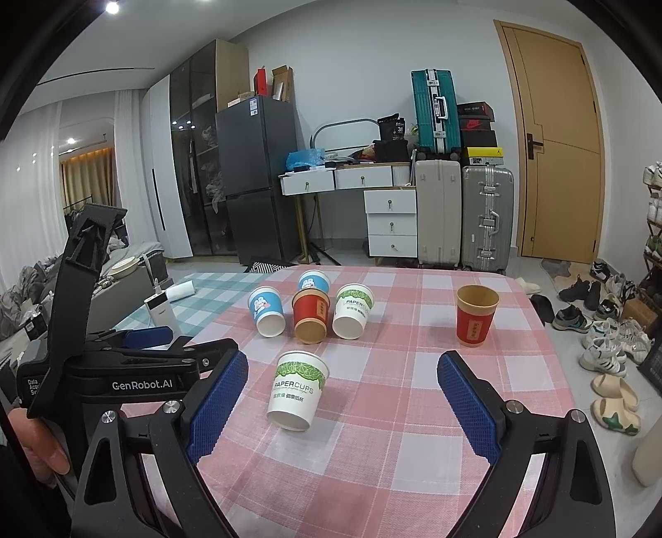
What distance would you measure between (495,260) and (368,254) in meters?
1.052

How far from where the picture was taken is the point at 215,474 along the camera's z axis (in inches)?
8.39

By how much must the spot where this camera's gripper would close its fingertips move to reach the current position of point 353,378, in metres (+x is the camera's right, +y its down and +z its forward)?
(0.016, 0.097, 0.226)

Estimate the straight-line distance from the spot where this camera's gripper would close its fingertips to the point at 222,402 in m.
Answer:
0.066

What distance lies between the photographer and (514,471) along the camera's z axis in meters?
0.043

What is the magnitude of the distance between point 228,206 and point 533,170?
2.705m

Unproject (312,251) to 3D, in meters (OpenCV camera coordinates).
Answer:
(-0.265, -0.322, 2.301)

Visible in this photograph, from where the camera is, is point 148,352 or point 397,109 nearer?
point 148,352

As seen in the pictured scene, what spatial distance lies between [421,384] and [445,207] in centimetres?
146.3

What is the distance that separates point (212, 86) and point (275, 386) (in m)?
2.735

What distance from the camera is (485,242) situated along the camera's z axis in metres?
1.471

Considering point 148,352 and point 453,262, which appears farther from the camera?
point 453,262

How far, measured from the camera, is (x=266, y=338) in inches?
18.32

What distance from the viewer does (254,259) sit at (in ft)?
7.140

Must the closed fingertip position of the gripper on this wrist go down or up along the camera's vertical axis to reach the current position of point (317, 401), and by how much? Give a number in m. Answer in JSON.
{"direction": "down", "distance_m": 0.101}

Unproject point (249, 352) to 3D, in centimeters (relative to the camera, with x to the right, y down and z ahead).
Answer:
(-16.7, 11.8, 43.0)

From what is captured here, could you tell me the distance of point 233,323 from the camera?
1.710ft

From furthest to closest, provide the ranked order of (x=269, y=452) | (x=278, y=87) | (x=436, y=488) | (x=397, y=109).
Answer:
1. (x=278, y=87)
2. (x=397, y=109)
3. (x=269, y=452)
4. (x=436, y=488)

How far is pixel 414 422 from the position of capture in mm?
272

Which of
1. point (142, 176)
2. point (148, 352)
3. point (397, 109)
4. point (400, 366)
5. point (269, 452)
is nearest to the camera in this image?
point (148, 352)

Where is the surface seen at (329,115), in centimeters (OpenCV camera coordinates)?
(-10.3, -152.4, 188.2)

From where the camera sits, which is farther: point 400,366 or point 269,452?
point 400,366

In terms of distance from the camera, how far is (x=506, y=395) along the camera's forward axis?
272mm

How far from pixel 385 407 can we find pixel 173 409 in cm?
28.5

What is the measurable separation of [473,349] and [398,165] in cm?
149.2

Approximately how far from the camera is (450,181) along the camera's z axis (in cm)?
141.9

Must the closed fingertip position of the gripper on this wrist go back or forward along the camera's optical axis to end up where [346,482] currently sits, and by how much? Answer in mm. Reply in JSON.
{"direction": "forward", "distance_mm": 82}
